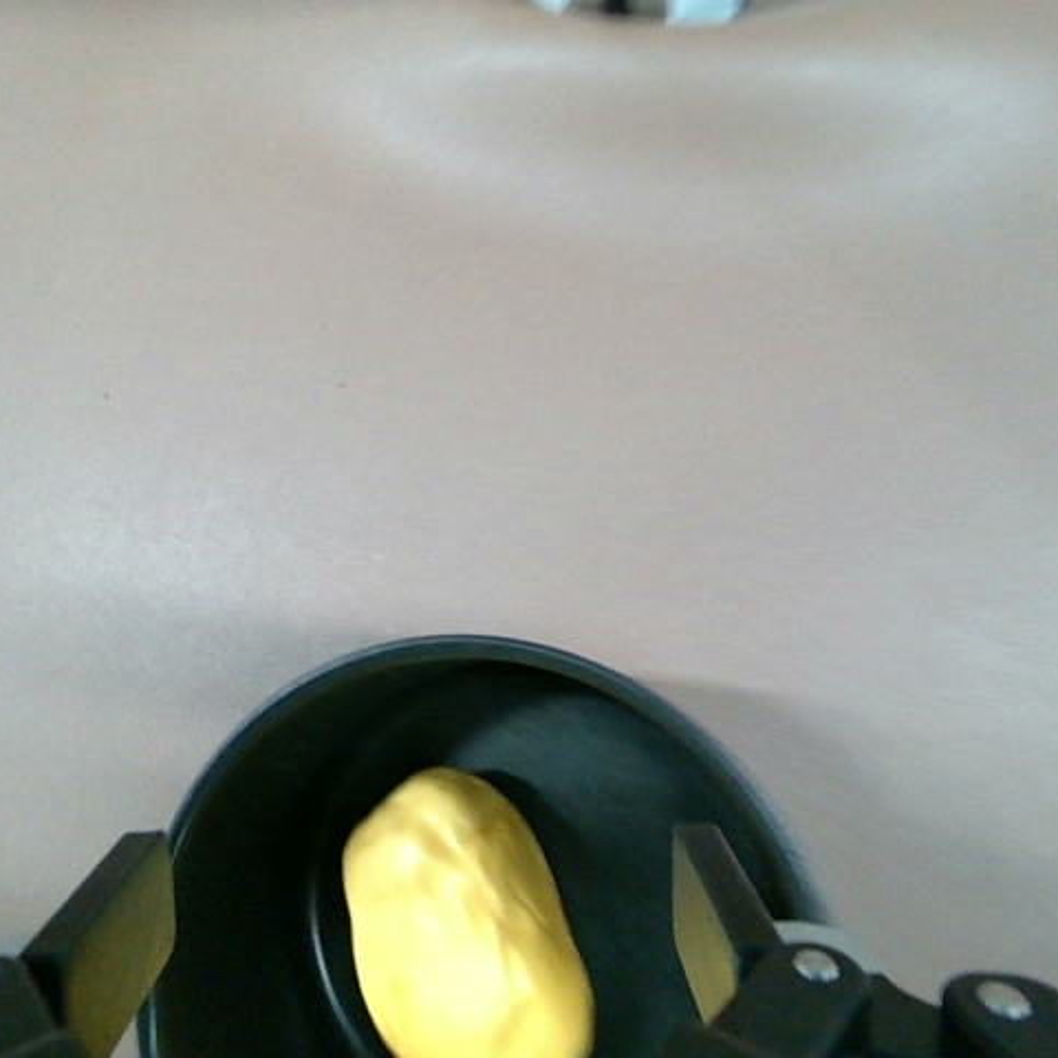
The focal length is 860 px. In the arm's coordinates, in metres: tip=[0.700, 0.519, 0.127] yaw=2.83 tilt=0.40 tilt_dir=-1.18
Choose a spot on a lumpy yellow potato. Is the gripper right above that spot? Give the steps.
Lumpy yellow potato: pixel (470, 970)
Where the gripper would land: (539, 779)
Gap right in the picture ≈ -0.010 m
Gap up in the picture ≈ -0.044 m
Picture right, in the arm's axes = (cos(yaw), sin(yaw)) = (cos(2.83), sin(2.83)) = (-0.952, 0.307)
Picture up, in the arm's axes = (-sin(yaw), cos(yaw)) = (-0.307, -0.952)
Move = gap right × picture right + gap up × picture up = -0.010 × (-0.952, 0.307) + (-0.044) × (-0.307, -0.952) = (0.023, 0.039) m
Target = tip + move = (0.700, 0.519) + (0.023, 0.039) = (0.723, 0.558) m
Distance to move = √(0.023² + 0.039²) = 0.045 m
Lined up (within 0.02 m)? 0.045 ≥ 0.02, so no
